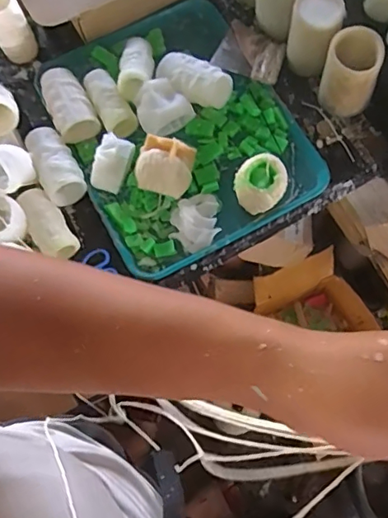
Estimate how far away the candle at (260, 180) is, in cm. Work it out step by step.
Edges: (260, 153), (260, 214)
Real size ≈ 8.9 cm
Size in pixels = 214 - 153 = 61 px
Focal length ≈ 500 px
Depth = focal length * real size / size in pixels = 500 * 8.9 / 61 = 73.0 cm
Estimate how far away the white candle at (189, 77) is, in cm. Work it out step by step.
Edges: (160, 60), (229, 98)
Real size ≈ 12.6 cm
Size in pixels = sqrt((229 - 160)^2 + (98 - 60)^2) = 79 px
Depth = focal length * real size / size in pixels = 500 * 12.6 / 79 = 79.7 cm
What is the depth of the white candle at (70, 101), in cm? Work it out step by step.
Edges: (51, 68), (84, 140)
Real size ≈ 12.7 cm
Size in pixels = sqrt((84 - 51)^2 + (140 - 68)^2) = 79 px
Depth = focal length * real size / size in pixels = 500 * 12.7 / 79 = 80.4 cm
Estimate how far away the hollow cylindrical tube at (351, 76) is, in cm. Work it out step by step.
Edges: (364, 25), (335, 115)
Real size ≈ 14.9 cm
Size in pixels = sqrt((364 - 335)^2 + (115 - 25)^2) = 95 px
Depth = focal length * real size / size in pixels = 500 * 14.9 / 95 = 78.4 cm
